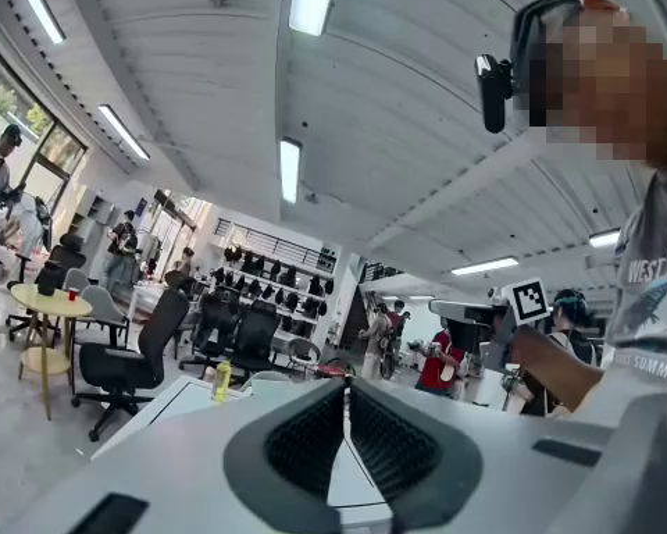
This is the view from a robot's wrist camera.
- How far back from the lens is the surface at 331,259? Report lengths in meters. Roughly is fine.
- 5.78 meters
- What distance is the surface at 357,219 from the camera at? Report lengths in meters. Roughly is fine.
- 3.66 meters
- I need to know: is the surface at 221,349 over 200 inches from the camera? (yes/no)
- no
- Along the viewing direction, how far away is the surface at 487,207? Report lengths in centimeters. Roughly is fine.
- 218 centimeters
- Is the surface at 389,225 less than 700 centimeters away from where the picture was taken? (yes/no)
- yes
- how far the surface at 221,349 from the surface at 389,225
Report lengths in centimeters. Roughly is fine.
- 310 centimeters
